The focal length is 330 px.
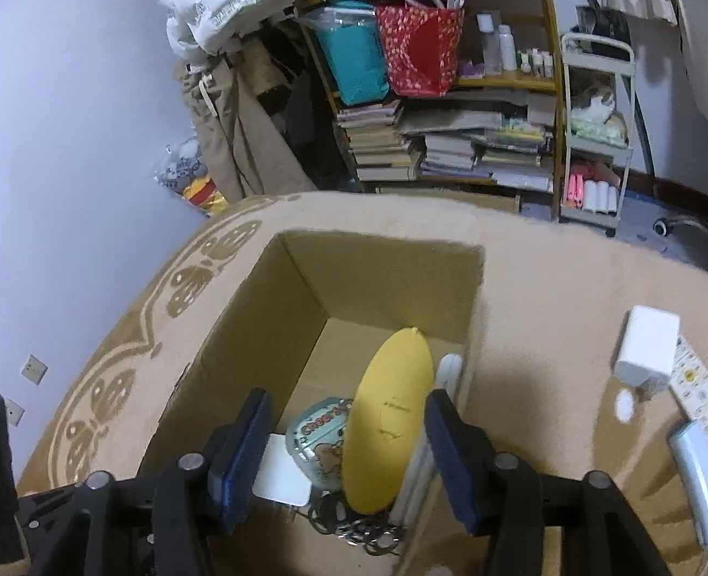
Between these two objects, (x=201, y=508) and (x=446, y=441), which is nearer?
(x=201, y=508)

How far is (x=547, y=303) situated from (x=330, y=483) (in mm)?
231

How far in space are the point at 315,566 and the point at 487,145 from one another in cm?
102.8

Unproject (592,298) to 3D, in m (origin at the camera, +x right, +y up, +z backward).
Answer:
(0.219, -0.006, -0.251)

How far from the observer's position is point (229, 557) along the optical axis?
0.594ft

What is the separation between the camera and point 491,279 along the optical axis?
0.296 metres

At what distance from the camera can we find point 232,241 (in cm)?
48.1

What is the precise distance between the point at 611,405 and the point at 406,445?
16.4 centimetres

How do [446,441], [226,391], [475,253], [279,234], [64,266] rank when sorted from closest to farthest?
1. [446,441]
2. [475,253]
3. [226,391]
4. [279,234]
5. [64,266]

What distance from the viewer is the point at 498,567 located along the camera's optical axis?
0.127 ft

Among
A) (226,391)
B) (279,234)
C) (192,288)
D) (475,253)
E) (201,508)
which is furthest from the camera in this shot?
(192,288)

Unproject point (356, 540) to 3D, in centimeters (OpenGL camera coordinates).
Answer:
(0.3, -15.4, -16.3)

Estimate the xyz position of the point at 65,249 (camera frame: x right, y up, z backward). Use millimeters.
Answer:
(-982, 152, -823)

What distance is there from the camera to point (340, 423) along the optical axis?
0.200 meters

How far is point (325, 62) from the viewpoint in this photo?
32.36 inches

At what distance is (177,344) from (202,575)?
368 millimetres

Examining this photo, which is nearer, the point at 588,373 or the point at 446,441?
the point at 446,441

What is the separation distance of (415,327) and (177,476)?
0.222 metres

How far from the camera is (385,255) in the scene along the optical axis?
8.30 inches

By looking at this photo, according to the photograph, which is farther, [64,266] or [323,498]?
[64,266]

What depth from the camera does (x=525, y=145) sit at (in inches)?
31.52

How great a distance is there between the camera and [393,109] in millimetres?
871

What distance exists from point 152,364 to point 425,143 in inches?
37.74
